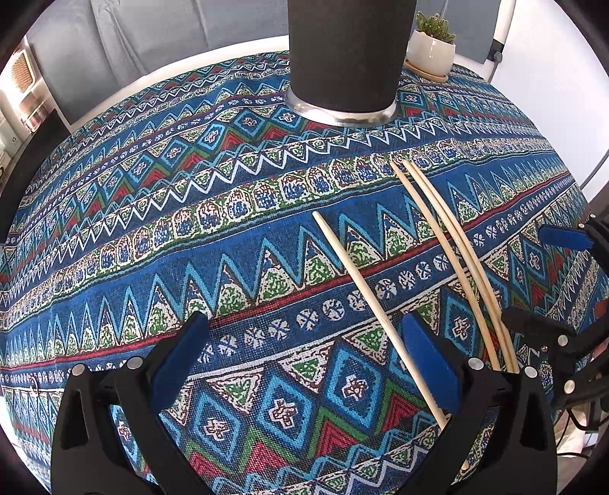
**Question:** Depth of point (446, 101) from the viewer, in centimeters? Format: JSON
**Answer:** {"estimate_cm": 22.3}

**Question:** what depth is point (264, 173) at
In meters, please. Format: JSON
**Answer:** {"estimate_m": 0.158}

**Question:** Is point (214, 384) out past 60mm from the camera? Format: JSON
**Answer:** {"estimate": true}

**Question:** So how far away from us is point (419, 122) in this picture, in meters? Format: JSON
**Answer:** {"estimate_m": 0.187}

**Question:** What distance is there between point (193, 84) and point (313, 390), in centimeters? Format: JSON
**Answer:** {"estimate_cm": 36.5}

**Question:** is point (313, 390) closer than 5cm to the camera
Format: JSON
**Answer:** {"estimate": false}

